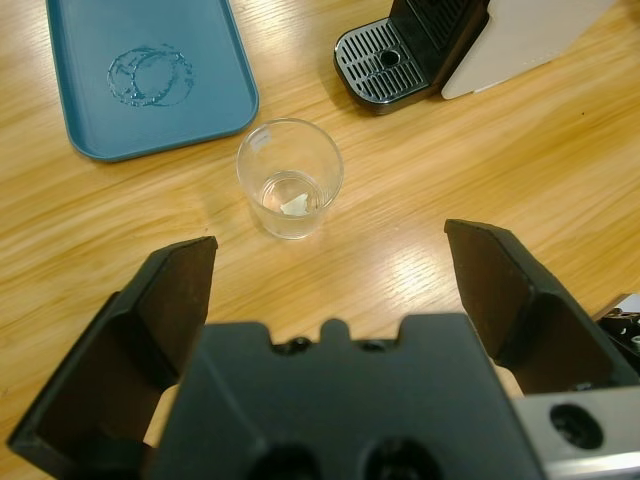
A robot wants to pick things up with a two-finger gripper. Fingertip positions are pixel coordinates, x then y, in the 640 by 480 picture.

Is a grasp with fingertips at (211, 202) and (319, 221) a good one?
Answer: No

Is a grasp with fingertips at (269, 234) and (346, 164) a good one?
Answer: Yes

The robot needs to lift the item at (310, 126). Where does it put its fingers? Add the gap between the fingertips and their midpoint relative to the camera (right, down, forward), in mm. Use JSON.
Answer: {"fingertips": [[234, 177], [345, 182]], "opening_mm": 90, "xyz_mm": [-29, -65, 243]}

